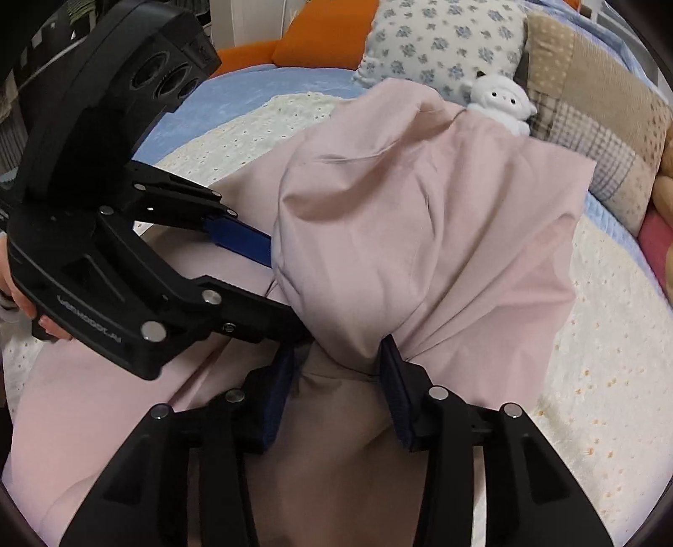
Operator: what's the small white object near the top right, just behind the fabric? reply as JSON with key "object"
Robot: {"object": "plush toy"}
Operator: Tell me the distance from the viewpoint to point <325, 390>.
Robot: Roughly 10.1 cm.
Operator: Give the depth of point <356, 442> relative to the camera.
Robot: Roughly 9.0 cm.
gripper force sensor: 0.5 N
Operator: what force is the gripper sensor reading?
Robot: The gripper force sensor reads 0.5 N.
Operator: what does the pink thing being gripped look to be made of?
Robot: It looks like a smooth woven fabric.
Operator: Which is nearer to the camera, would you say: point <353, 477> or the large pale pink garment seen at <421, 232>?
Robot: Point <353, 477>.
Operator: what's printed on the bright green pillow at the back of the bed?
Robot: No green pillow there; one is white with blue-grey flowers.
Operator: Point <189, 120> is how far from point <370, 392>?
Robot: Roughly 59.8 cm.
